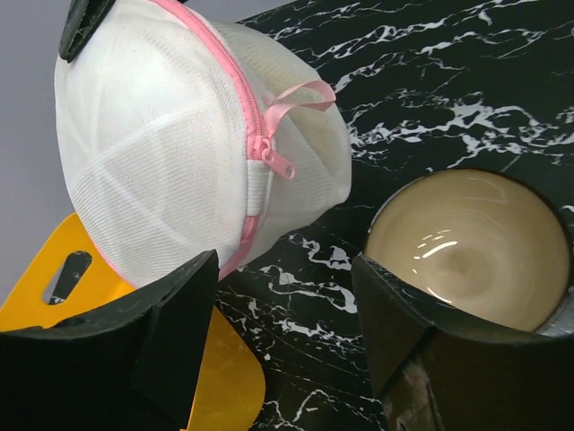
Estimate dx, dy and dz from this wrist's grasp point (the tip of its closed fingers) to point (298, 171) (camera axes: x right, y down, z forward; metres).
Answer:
(0.007, -0.043, 0.032)

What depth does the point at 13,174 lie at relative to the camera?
0.539 meters

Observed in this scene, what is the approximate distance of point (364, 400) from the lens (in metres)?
0.291

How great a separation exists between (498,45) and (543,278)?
250 millimetres

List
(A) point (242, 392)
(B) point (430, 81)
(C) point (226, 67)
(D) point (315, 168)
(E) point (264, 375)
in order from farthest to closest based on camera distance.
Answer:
1. (B) point (430, 81)
2. (E) point (264, 375)
3. (A) point (242, 392)
4. (D) point (315, 168)
5. (C) point (226, 67)

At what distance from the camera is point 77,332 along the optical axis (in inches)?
2.64

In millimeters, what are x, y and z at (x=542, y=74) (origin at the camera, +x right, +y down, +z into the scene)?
(230, -131, 314)

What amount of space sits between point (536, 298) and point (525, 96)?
198 millimetres

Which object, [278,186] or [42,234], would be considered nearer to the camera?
[278,186]

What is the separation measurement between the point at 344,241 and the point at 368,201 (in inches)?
1.83

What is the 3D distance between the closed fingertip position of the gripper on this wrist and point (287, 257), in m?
0.230

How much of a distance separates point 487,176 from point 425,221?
2.20 inches

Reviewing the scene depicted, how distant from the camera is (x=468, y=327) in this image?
0.075 meters

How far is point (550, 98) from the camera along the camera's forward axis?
30.3 centimetres

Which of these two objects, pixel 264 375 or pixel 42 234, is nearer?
pixel 264 375

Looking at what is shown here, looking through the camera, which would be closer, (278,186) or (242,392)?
(278,186)

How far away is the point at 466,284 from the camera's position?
267 millimetres

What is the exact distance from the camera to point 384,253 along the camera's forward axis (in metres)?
0.271

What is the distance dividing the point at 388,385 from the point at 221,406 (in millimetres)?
206

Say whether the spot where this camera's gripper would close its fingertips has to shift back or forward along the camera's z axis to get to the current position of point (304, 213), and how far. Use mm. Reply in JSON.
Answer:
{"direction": "forward", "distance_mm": 47}

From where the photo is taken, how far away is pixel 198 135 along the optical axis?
0.156 meters

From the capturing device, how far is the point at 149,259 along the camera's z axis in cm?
18.8

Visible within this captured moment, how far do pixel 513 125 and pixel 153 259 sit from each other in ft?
1.044

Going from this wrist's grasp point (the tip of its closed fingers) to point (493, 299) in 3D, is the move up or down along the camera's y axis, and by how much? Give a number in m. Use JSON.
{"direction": "down", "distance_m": 0.038}

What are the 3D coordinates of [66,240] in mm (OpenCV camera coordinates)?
(-268, 26, 419)

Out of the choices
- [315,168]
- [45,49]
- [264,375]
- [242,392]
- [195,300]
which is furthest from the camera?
[45,49]

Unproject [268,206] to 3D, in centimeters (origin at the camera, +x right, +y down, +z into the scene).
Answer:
(-1.0, -0.6, 17.0)
